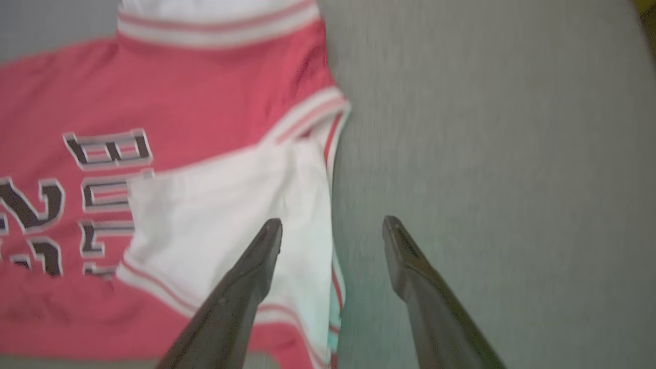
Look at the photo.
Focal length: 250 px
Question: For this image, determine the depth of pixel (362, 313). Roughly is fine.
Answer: Around 17 cm

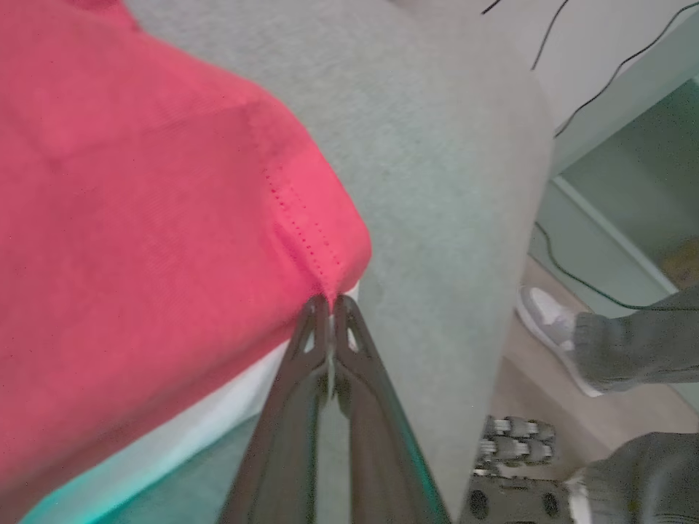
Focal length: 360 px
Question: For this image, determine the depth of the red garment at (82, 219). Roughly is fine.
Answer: Around 8 cm

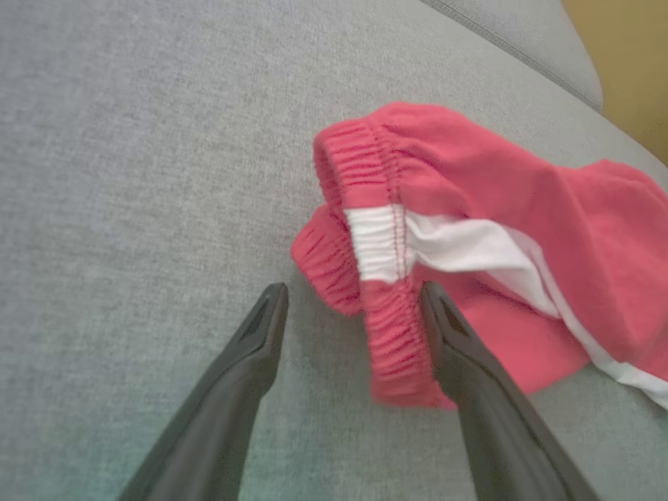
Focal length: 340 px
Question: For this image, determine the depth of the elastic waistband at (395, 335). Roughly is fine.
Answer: Around 9 cm

